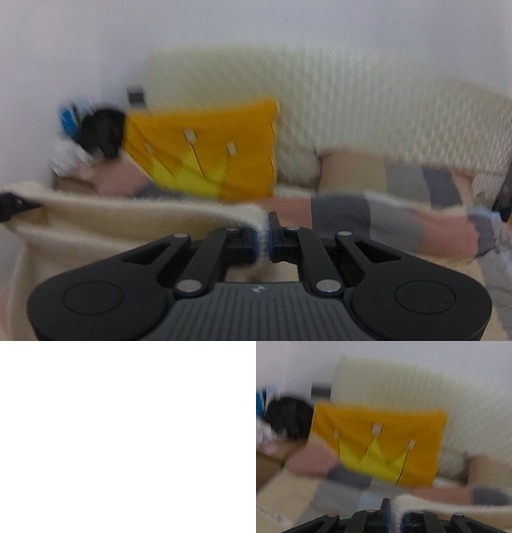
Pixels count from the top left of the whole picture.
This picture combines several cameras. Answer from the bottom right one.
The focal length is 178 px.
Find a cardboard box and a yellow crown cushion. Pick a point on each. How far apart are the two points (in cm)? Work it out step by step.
Cardboard box: at (261, 467), depth ≈ 71.0 cm
Yellow crown cushion: at (381, 448), depth ≈ 74.3 cm
Gap in the image plane ≈ 62.6 cm
Depth gap = 74.3 − 71.0 = 3.3 cm
Straight-line distance = √(gap in the image plane² + depth gap²) = √(62.6² + 3.3²) = 62.7 cm
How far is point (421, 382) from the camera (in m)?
0.774
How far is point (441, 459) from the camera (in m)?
0.862
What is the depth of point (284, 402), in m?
0.850
